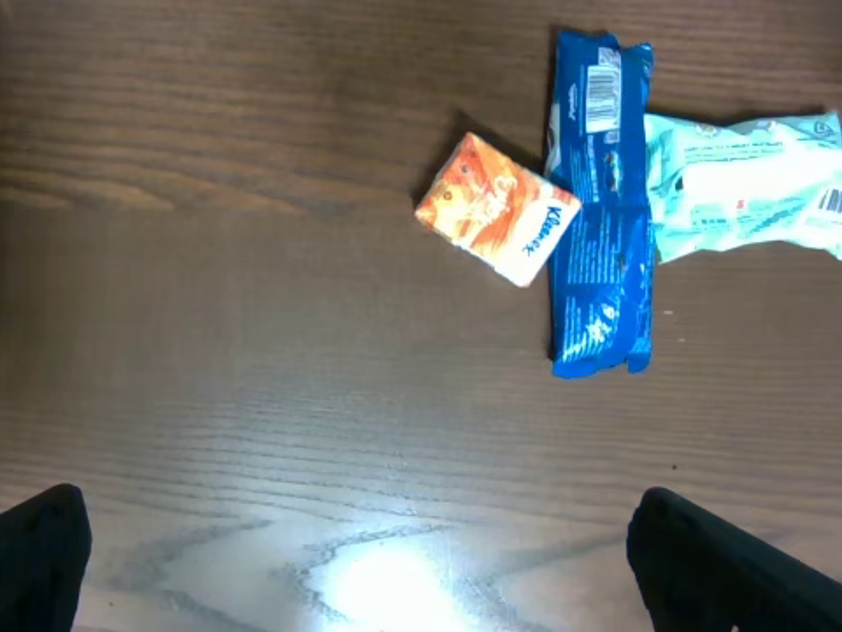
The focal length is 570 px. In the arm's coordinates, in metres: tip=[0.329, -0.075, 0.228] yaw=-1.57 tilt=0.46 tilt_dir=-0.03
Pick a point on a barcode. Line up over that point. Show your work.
Barcode: at (602, 79)
Spot straight below the gripper: (348, 379)
Gap right in the image ~ 0.132 m
Gap up in the image ~ 0.160 m
Image right, in the arm's axes = (cos(yaw), sin(yaw)) = (cos(-1.57), sin(-1.57)) = (0.001, -1.000)
Image up, in the arm's axes = (-sin(yaw), cos(yaw)) = (1.000, 0.001)
Move = gap right * image right + gap up * image up = 0.132 * (0.001, -1.000) + 0.160 * (1.000, 0.001) = (0.160, -0.132) m
New position = tip + move = (0.329, -0.075) + (0.160, -0.132) = (0.489, -0.207) m
Length of the move = sqrt(0.160**2 + (-0.132)**2) = 0.207 m
Lined up before the move (within 0.02 m)? 0.207 >= 0.02, so no
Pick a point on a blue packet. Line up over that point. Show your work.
Blue packet: at (602, 262)
Spot straight below the gripper: (348, 379)
Gap right in the image ~ 0.133 m
Gap up in the image ~ 0.065 m
Image right, in the arm's axes = (cos(yaw), sin(yaw)) = (cos(-1.57), sin(-1.57)) = (0.001, -1.000)
Image up, in the arm's axes = (-sin(yaw), cos(yaw)) = (1.000, 0.001)
Move = gap right * image right + gap up * image up = 0.133 * (0.001, -1.000) + 0.065 * (1.000, 0.001) = (0.065, -0.133) m
New position = tip + move = (0.329, -0.075) + (0.065, -0.133) = (0.394, -0.208) m
Length of the move = sqrt(0.065**2 + (-0.133)**2) = 0.148 m
Lined up before the move (within 0.02 m)? 0.148 >= 0.02, so no
